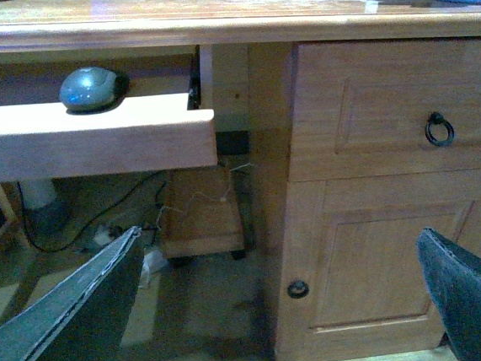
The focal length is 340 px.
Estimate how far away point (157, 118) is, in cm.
30.0
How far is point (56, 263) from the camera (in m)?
1.098
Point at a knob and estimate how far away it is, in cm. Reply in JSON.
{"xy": [298, 288], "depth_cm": 62.3}
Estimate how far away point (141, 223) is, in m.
1.250
